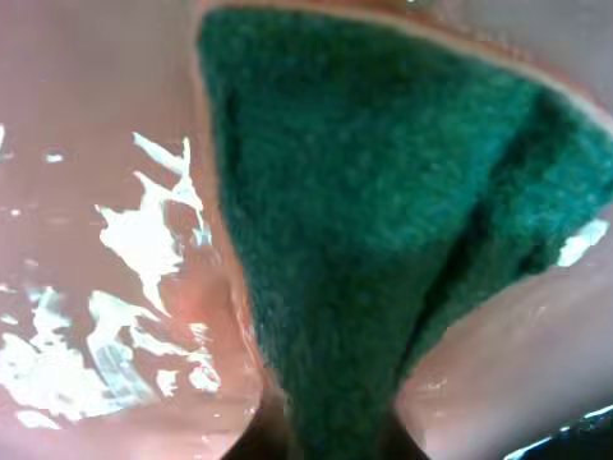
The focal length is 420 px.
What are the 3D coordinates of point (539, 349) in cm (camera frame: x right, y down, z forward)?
(5.1, 2.6, 8.8)

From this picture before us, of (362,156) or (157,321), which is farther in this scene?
(157,321)

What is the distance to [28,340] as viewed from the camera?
10.0 centimetres

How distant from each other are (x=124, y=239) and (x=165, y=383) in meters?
0.04

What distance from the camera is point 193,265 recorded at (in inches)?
3.39

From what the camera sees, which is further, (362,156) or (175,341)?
(175,341)

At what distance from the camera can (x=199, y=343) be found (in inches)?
3.79

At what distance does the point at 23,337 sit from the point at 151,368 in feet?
0.10

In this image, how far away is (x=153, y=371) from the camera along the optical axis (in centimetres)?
10.2

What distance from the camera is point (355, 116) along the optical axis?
2.63 inches

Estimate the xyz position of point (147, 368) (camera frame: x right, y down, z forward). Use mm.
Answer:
(-38, 34, 102)

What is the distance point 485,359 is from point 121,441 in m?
0.10

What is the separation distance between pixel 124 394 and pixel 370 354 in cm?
6.8

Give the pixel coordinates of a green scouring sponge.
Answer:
[388, 219]

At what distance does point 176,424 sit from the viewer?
0.371 feet

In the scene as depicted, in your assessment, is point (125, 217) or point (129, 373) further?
point (129, 373)

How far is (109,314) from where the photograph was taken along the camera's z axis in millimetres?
94

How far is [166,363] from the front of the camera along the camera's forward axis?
0.331ft
